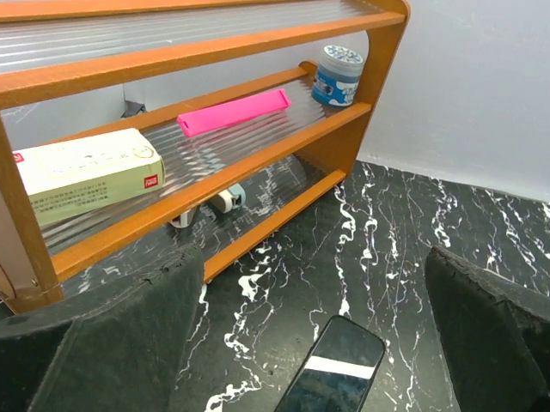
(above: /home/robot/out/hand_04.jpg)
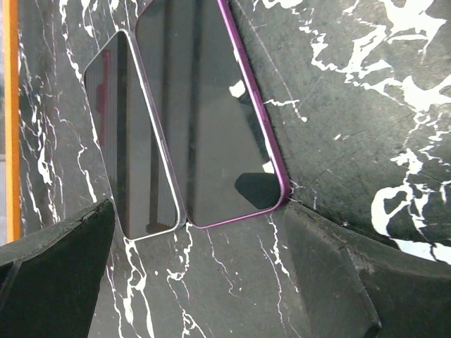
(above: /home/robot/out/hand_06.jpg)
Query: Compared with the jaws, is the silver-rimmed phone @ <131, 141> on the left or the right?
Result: left
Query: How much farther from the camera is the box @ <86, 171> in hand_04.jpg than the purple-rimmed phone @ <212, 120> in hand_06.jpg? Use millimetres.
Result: 105 millimetres
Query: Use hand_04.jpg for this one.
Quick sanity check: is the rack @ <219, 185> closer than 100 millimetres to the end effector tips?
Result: no
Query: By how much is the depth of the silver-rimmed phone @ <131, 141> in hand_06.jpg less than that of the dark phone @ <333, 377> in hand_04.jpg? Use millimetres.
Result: 173 millimetres
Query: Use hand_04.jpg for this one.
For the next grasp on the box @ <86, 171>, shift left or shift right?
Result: left
